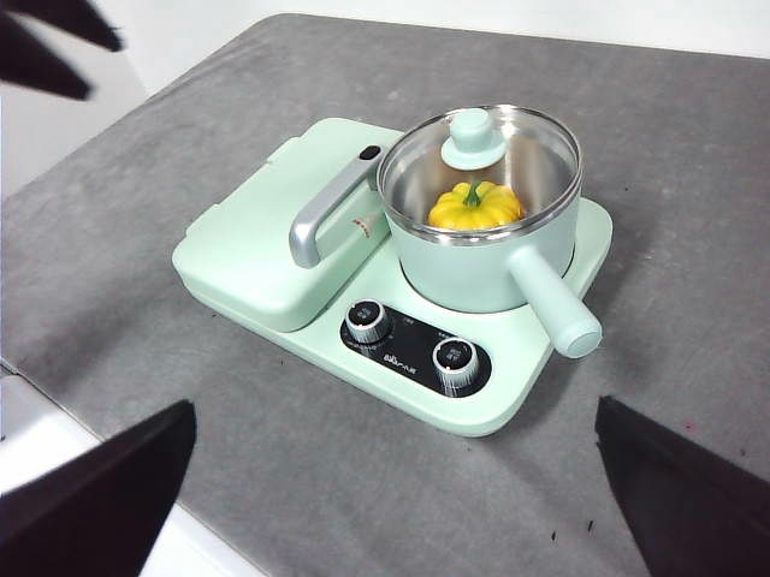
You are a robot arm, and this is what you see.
Sideways adjustment for the pumpkin at (x=475, y=204)? Use inches.
=> 2.6in right.
How far forward is the pumpkin at (x=475, y=204), measured from the fingertips along where the gripper points? Use inches.
=> 13.2in.
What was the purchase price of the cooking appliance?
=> The purchase price of the appliance cannot be determined from the photograph.
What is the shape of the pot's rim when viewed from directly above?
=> The rim of the pot is circular.
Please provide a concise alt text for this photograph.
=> A pale green countertop cooking appliance with a lidded pot containing a small yellow pumpkin rests on a grey surface.
